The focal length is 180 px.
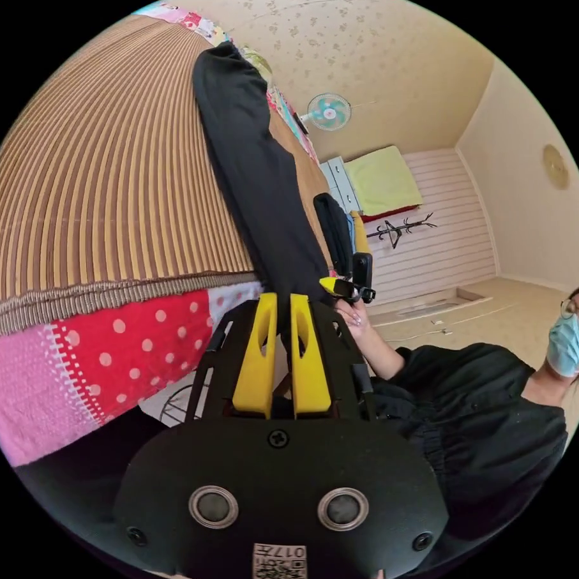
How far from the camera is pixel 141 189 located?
106mm

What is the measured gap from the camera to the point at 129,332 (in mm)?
90

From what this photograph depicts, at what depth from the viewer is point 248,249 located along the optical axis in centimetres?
22.0

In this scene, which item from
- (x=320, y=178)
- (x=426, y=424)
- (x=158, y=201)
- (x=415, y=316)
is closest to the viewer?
(x=158, y=201)

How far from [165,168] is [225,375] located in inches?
7.43

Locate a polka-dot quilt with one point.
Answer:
(131,350)

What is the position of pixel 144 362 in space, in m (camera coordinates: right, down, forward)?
(-0.106, 0.052, 0.100)

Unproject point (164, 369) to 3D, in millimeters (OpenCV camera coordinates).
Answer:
(-104, 64, 119)

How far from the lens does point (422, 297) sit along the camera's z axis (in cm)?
265.4

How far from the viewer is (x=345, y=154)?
2253mm

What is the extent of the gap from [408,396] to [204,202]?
527mm

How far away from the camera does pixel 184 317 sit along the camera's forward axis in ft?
0.438

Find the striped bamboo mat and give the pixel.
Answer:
(105, 177)

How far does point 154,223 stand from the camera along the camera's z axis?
0.382ft

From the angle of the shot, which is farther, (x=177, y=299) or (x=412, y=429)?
(x=412, y=429)

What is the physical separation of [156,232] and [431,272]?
11.262 feet

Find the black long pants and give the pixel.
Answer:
(258, 177)

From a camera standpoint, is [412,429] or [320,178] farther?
[320,178]

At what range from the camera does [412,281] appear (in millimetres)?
2649

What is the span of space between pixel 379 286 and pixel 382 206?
1.306 m
